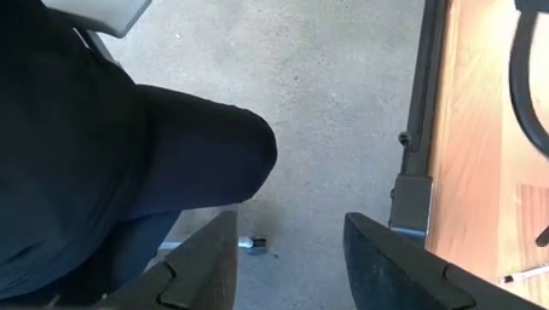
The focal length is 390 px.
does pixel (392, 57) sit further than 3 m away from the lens No
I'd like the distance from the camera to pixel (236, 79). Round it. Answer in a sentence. I'd estimate 1.5 m.
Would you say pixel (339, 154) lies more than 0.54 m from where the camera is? Yes
